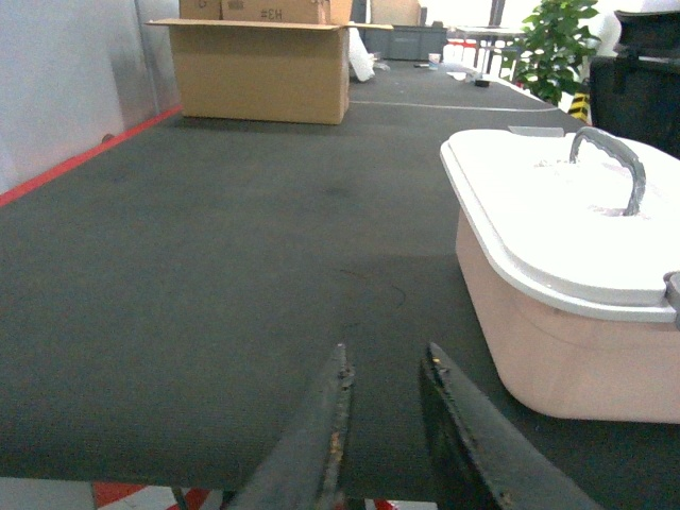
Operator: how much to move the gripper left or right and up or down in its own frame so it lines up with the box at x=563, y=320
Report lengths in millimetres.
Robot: Right: 135 mm / down: 104 mm.
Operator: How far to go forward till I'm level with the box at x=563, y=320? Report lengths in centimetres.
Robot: ~14.6 cm.
